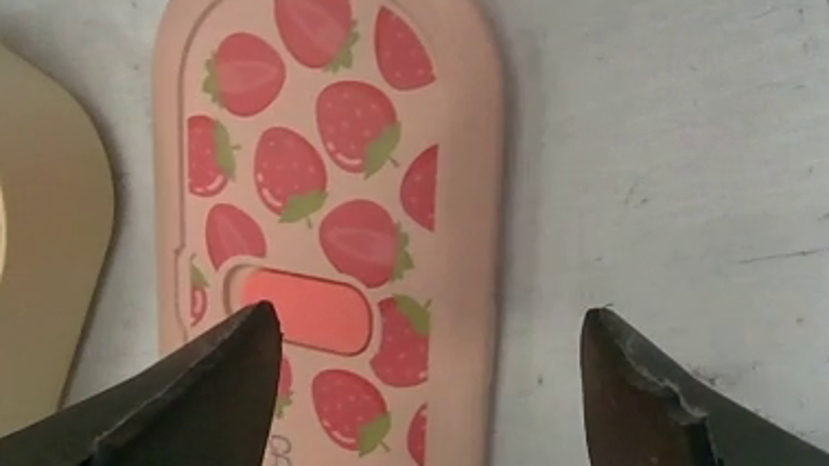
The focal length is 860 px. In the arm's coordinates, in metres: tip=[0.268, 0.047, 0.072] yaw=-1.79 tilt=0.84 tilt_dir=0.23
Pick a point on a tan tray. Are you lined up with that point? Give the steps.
Tan tray: pixel (18, 287)
Going straight down, the gripper lands at: (546, 270)
Gap right in the image ≈ -0.135 m
Gap up in the image ≈ -0.011 m
Image right, in the arm's axes = (cos(yaw), sin(yaw)) = (cos(-1.79), sin(-1.79)) = (-0.217, -0.976)
Image up, in the arm's axes = (-sin(yaw), cos(yaw)) = (0.976, -0.217)
Move = gap right · image right + gap up · image up = -0.135 · (-0.217, -0.976) + (-0.011) · (0.976, -0.217) = (0.019, 0.134) m
Goal = tip + move = (0.268, 0.047) + (0.019, 0.134) = (0.287, 0.181) m
Distance to move = √(0.019² + 0.134²) = 0.135 m
Lined up (within 0.02 m)? 0.135 ≥ 0.02, so no
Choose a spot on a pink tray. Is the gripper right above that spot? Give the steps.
Pink tray: pixel (329, 73)
Going straight down, the gripper lands at: (546, 270)
Gap right in the image ≈ -0.053 m
Gap up in the image ≈ 0.046 m
Image right, in the arm's axes = (cos(yaw), sin(yaw)) = (cos(-1.79), sin(-1.79)) = (-0.217, -0.976)
Image up, in the arm's axes = (-sin(yaw), cos(yaw)) = (0.976, -0.217)
Move = gap right · image right + gap up · image up = -0.053 · (-0.217, -0.976) + 0.046 · (0.976, -0.217) = (0.056, 0.042) m
Goal = tip + move = (0.268, 0.047) + (0.056, 0.042) = (0.324, 0.089) m
Distance to move = √(0.056² + 0.042²) = 0.070 m
Lined up (within 0.02 m)? 0.070 ≥ 0.02, so no
